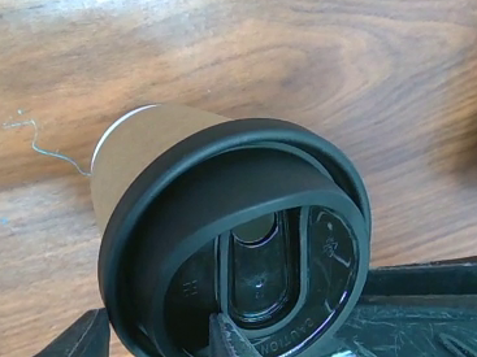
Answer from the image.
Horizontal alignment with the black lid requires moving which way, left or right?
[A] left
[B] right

B

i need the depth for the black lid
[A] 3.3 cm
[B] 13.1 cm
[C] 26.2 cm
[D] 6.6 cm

B

